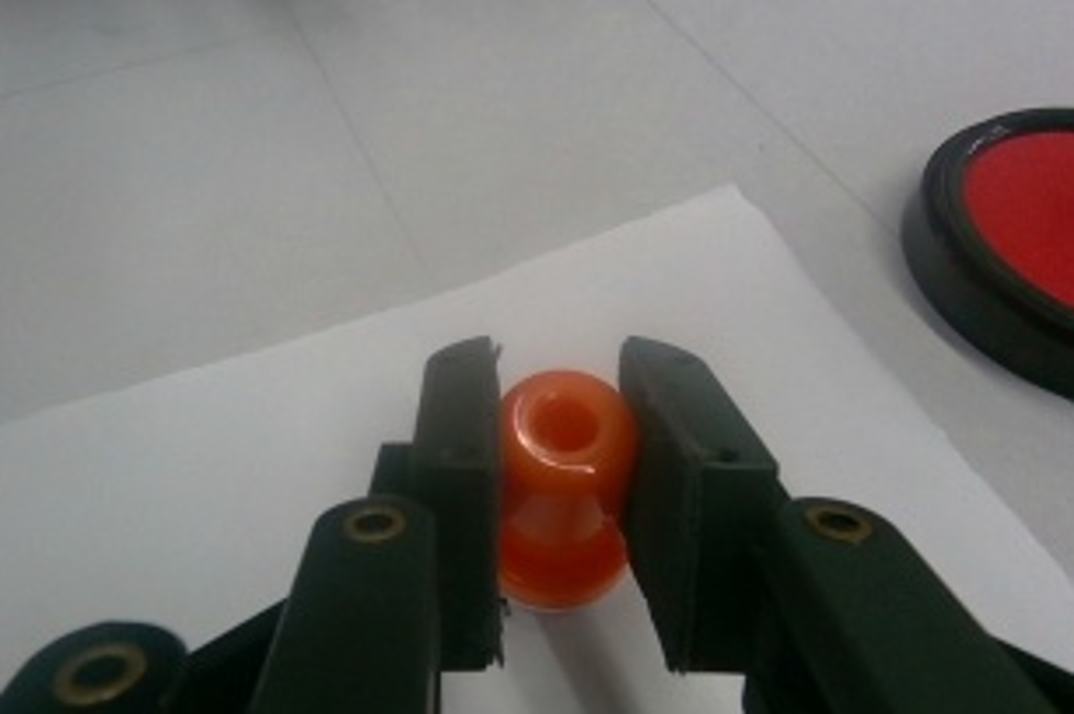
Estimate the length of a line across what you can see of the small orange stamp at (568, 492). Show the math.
Real span ≈ 3.0 cm
Edges: (568, 372), (568, 607)
Span in the image = 607 - 372 = 235 px
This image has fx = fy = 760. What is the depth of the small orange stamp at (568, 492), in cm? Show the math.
Depth = focal length * real span / span in the image = 760 * 3.0 / 235 = 9.7 cm
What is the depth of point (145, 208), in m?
0.164
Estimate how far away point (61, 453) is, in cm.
12.9
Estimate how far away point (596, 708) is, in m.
0.103
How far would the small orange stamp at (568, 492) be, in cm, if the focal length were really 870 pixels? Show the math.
Depth = focal length * real span / span in the image = 870 * 3.0 / 235 = 11.1 cm
